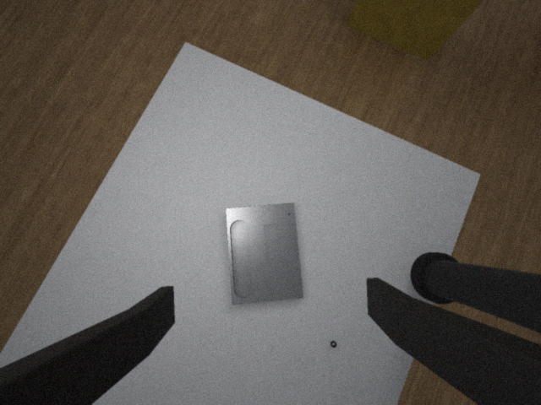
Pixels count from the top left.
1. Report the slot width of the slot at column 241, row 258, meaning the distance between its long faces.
0.03 meters
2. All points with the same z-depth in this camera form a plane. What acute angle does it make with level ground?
8°
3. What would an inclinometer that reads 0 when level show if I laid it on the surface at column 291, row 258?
0°
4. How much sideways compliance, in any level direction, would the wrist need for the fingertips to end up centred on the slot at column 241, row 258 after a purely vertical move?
0.05 meters
